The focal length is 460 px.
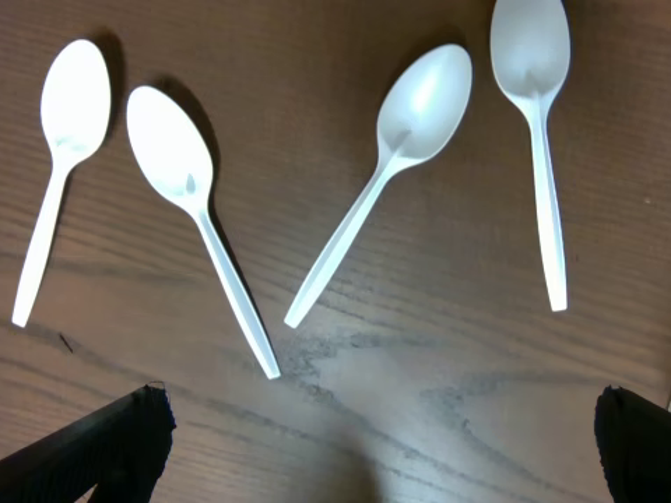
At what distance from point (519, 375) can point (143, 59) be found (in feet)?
0.866

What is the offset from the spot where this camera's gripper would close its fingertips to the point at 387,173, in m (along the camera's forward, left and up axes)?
(0.138, -0.019, 0.074)

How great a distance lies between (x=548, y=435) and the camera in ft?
0.806

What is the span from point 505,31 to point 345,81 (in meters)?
0.081

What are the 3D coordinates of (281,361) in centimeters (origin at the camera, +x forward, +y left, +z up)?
(26.3, 3.0, -6.3)

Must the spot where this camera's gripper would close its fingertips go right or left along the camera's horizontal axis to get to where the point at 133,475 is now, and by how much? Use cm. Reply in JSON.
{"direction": "left", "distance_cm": 4.5}

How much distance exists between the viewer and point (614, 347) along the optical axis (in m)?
0.232

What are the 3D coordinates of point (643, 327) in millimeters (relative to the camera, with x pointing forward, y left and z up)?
(228, -166, -41)

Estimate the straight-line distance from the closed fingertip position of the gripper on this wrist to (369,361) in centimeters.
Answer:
16.3

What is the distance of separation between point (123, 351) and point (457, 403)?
0.196 metres

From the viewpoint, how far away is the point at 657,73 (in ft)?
0.684

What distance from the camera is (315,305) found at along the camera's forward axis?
254mm

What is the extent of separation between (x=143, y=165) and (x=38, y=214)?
0.249 feet

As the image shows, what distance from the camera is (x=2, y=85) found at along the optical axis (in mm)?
261

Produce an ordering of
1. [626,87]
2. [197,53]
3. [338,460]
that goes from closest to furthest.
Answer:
[626,87], [197,53], [338,460]

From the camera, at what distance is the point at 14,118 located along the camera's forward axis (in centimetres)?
26.3

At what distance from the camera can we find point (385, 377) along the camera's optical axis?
0.836ft

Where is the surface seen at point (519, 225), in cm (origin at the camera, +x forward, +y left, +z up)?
(23.0, -9.7, 1.4)

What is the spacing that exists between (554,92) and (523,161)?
0.035m

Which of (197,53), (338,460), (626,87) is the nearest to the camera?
(626,87)

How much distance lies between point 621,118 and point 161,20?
0.240 m

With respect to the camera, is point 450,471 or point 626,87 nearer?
point 626,87

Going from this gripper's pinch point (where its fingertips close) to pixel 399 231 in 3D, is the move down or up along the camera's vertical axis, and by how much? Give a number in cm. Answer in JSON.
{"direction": "up", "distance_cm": 4.5}

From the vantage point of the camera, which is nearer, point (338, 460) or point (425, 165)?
point (425, 165)

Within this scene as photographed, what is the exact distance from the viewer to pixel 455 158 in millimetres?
230

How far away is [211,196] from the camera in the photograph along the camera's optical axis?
0.253 metres

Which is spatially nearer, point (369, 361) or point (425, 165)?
point (425, 165)
